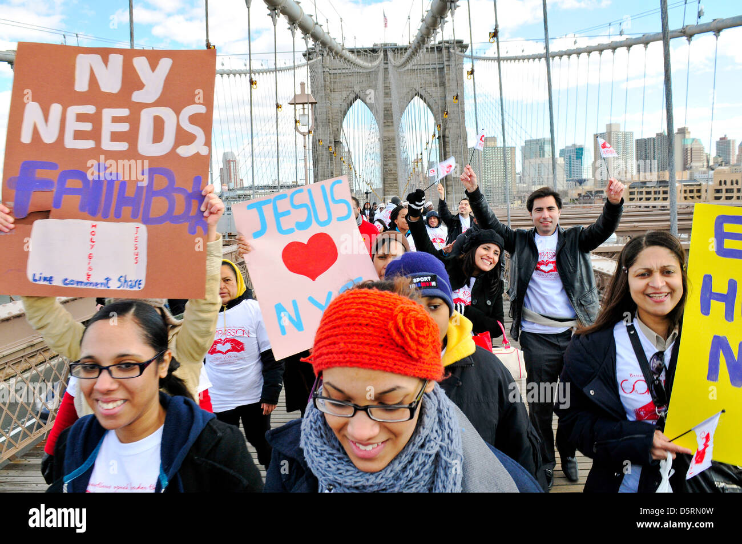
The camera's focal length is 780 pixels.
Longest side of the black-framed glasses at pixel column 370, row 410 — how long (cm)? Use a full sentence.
The physical length of the black-framed glasses at pixel column 370, row 410 comes to roughly 13.7 centimeters.

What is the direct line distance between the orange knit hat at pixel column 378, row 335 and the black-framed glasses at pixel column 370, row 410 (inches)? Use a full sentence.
As the crow flies, the orange knit hat at pixel column 378, row 335 to the black-framed glasses at pixel column 370, row 410 is 4.1 inches.

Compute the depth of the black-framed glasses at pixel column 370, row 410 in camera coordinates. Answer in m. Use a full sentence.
The depth of the black-framed glasses at pixel column 370, row 410 is 1.061 meters.

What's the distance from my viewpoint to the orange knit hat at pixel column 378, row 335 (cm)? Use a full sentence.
The orange knit hat at pixel column 378, row 335 has a depth from the camera of 106.7 centimeters.

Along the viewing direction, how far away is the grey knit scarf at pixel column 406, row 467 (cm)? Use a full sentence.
The range from the camera to the grey knit scarf at pixel column 406, row 467 is 108.7 centimeters.

